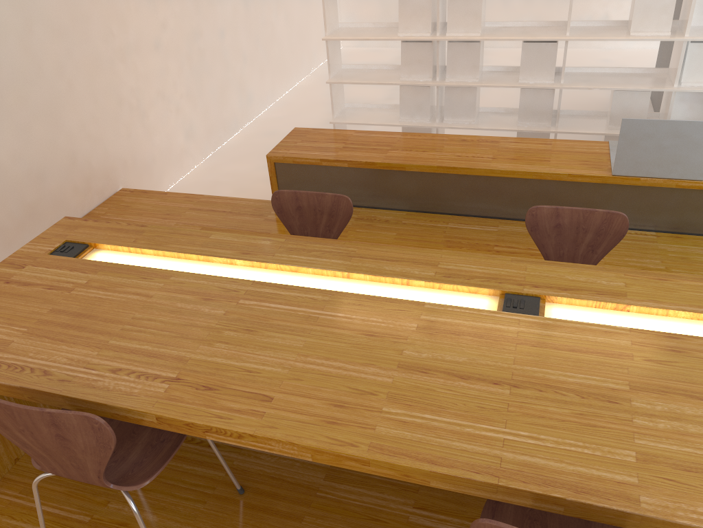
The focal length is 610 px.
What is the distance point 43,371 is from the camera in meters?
1.47

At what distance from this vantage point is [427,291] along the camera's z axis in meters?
1.67

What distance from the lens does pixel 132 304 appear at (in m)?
1.68

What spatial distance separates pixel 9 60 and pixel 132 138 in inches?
46.3

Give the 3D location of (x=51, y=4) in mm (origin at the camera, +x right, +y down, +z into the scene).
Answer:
(-1860, -1608, 3778)

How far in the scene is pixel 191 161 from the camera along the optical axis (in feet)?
17.9

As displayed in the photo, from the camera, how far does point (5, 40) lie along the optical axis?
3493mm

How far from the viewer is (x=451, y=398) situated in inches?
51.3

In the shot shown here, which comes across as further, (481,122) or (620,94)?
(481,122)

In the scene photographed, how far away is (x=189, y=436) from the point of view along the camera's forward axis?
6.76 ft

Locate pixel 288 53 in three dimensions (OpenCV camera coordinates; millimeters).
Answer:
(-740, -2480, 7176)

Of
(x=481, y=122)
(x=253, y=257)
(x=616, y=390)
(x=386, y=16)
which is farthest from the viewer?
(x=386, y=16)

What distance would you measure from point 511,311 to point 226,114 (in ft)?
16.3

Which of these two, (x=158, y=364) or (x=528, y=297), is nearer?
(x=158, y=364)

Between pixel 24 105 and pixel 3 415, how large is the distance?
9.70 feet

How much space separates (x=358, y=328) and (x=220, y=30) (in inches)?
194

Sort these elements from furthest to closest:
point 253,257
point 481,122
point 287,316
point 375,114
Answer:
point 375,114 > point 481,122 > point 253,257 > point 287,316

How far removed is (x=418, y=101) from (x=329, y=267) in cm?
335

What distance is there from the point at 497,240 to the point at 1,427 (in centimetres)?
280

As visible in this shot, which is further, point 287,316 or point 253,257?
point 253,257

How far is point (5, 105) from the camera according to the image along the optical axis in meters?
3.54

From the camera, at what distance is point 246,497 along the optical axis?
72.5 inches

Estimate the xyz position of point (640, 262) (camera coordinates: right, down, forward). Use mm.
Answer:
(1562, -9, 3287)
